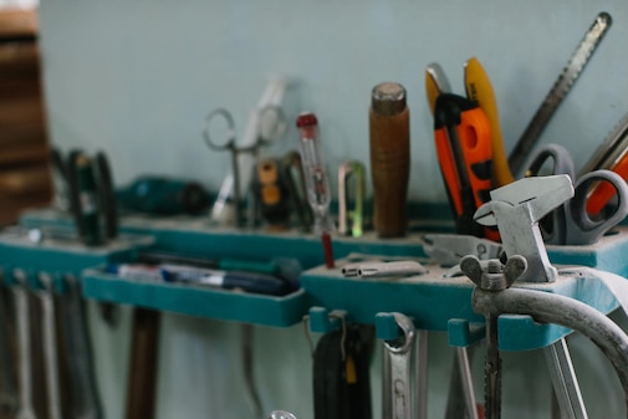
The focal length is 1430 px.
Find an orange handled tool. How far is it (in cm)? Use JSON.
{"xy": [464, 158], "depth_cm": 109.9}
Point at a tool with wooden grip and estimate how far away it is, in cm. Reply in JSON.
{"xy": [389, 158], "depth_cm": 113.9}
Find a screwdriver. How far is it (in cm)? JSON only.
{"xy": [316, 179], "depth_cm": 116.0}
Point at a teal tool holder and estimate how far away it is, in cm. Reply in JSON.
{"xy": [328, 284], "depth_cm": 111.5}
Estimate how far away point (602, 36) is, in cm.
108.8
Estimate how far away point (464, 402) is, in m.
1.135
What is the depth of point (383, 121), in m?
1.123
